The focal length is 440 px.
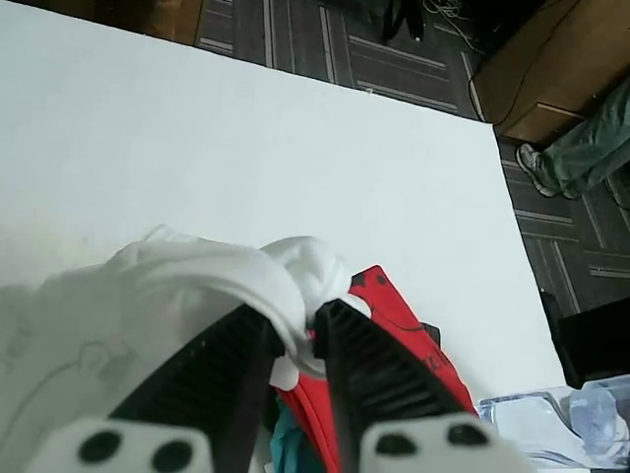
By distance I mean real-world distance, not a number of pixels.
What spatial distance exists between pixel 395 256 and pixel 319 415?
213mm

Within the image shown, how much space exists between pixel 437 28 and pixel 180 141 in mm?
1879

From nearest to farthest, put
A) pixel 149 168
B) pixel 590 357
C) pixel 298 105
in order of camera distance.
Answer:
pixel 149 168
pixel 298 105
pixel 590 357

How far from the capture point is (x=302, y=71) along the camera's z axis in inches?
61.30

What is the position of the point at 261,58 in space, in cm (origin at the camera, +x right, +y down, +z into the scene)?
(-21.6, -60.4, 151.0)

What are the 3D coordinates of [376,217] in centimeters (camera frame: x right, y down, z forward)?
(5.6, -2.1, 48.4)

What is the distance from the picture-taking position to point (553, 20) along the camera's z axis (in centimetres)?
152.1

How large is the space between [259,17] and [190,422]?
1.733 meters

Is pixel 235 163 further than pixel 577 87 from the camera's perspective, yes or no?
No

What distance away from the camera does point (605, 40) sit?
1387 mm

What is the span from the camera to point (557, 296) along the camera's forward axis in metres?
1.571

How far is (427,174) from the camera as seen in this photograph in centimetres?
54.2

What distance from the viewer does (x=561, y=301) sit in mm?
1567

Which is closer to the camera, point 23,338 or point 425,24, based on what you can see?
point 23,338

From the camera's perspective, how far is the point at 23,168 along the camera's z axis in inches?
14.44

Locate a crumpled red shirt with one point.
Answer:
[394,336]

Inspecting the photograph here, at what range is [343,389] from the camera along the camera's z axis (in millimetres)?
96

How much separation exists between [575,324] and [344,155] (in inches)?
45.59
